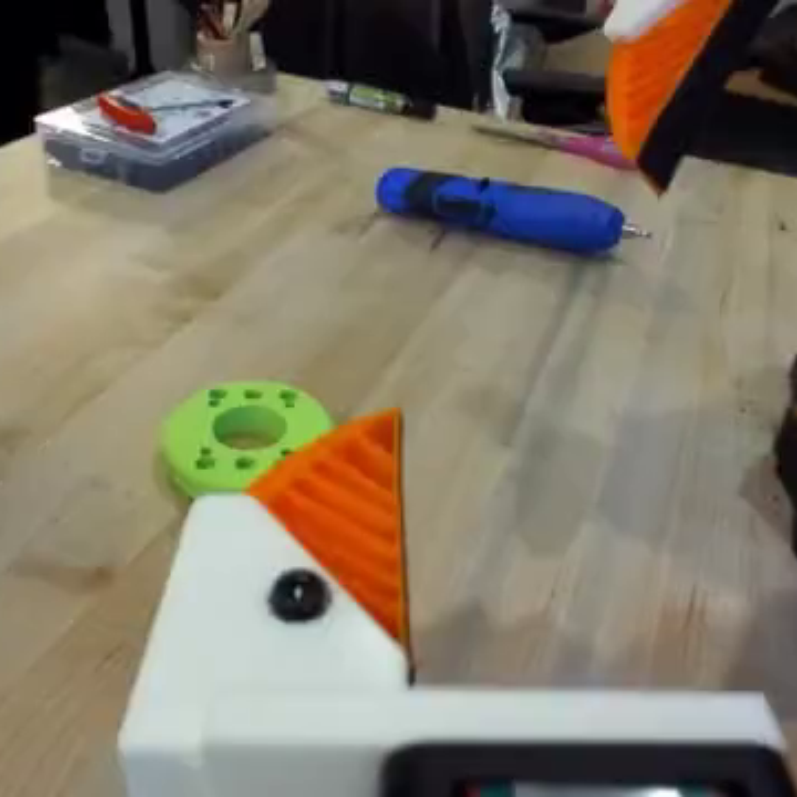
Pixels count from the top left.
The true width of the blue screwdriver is 4 cm.
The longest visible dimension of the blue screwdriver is 21 cm.
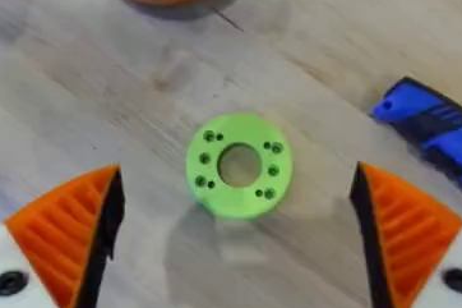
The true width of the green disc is 9 cm.
